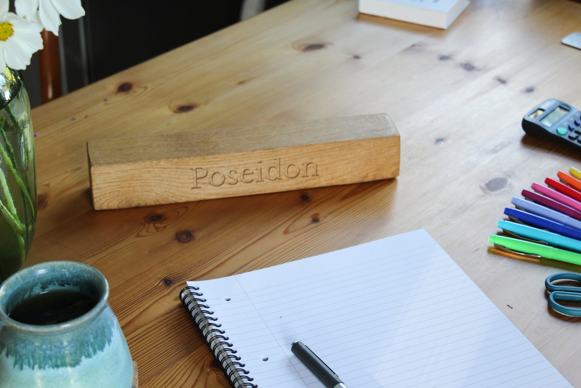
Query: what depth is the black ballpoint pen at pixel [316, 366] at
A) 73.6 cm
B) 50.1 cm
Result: A) 73.6 cm
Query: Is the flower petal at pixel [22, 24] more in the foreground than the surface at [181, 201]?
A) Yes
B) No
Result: A) Yes
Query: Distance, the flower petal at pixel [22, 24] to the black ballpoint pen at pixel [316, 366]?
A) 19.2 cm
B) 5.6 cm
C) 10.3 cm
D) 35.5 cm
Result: D) 35.5 cm
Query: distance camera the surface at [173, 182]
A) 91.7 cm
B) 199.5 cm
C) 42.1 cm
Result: A) 91.7 cm
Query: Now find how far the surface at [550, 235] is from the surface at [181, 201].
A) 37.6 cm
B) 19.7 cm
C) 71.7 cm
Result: A) 37.6 cm
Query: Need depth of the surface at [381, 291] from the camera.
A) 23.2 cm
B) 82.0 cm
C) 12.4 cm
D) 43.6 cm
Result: B) 82.0 cm
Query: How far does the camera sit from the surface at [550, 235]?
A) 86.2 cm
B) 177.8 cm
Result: A) 86.2 cm
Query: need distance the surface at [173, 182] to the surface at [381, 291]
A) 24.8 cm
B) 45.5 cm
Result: A) 24.8 cm
